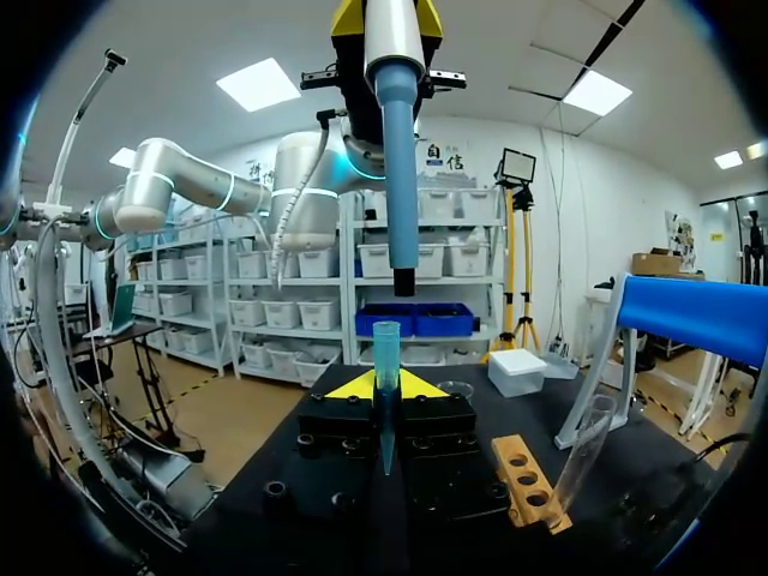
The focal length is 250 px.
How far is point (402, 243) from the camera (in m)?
0.085
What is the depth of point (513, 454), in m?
0.197
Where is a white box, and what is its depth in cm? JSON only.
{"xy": [321, 312], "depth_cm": 191.2}
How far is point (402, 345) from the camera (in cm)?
210.0
